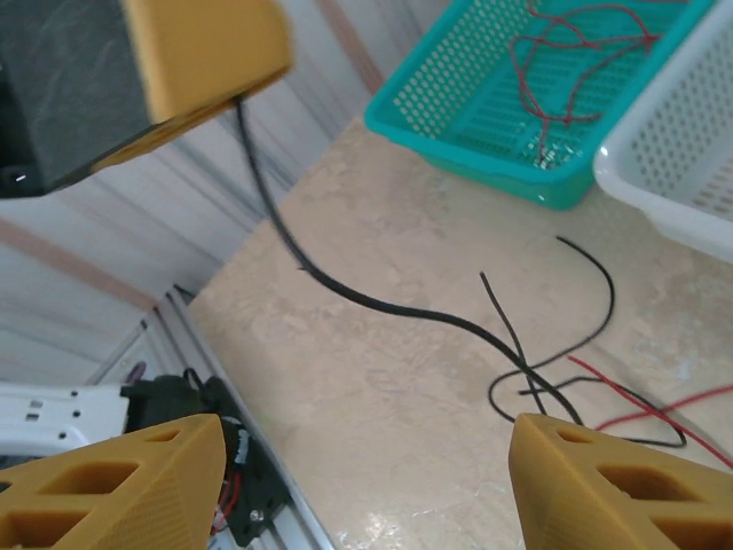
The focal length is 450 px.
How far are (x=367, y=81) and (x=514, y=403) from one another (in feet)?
1.932

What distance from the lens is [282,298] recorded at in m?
0.591

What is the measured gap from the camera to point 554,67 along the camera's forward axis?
1.769ft

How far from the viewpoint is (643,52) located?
0.487 meters

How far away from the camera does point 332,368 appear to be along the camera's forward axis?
1.639ft

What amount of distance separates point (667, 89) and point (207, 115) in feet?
1.196

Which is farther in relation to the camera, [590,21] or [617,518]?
[590,21]

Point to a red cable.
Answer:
[677,425]

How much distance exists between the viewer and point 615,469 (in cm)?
7.1

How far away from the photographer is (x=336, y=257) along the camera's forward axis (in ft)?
1.895

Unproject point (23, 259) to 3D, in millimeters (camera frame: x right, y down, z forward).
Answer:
(-446, -17, 586)

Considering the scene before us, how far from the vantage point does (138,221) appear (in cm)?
65.0

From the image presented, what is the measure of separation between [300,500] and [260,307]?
0.250 m

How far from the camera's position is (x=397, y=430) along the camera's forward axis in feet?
1.407

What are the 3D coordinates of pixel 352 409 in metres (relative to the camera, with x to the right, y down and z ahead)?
(-0.012, 0.141, 0.463)

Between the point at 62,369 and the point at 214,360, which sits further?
the point at 62,369

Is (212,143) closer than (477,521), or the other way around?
(477,521)

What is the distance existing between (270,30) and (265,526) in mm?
460
